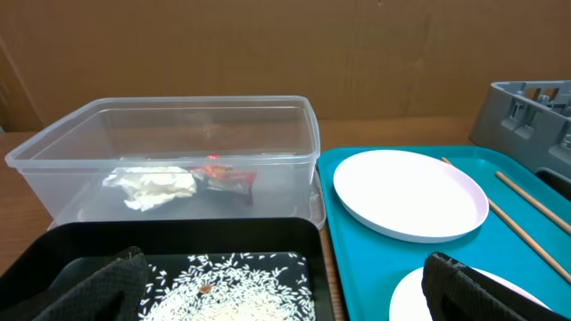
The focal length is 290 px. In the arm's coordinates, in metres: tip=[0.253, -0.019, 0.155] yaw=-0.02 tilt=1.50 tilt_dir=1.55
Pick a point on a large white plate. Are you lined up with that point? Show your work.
Large white plate: pixel (407, 194)
Going straight down, the gripper lands: below the picture
Gap right in the picture: about 0.162 m
Gap up in the picture: about 0.244 m
Picture right, in the arm's axes = (cos(yaw), sin(yaw)) = (cos(-0.02), sin(-0.02)) = (1.000, -0.020)
Picture up, in the arm's axes = (-sin(yaw), cos(yaw)) = (0.020, 1.000)
Move = gap right * picture right + gap up * picture up = 0.162 * (1.000, -0.020) + 0.244 * (0.020, 1.000) = (0.167, 0.241) m
Target = tip + move = (0.253, -0.019) + (0.167, 0.241) = (0.420, 0.222) m
Length of the move = sqrt(0.167^2 + 0.241^2) = 0.293 m
Lined up (within 0.02 m)? 0.293 >= 0.02, so no
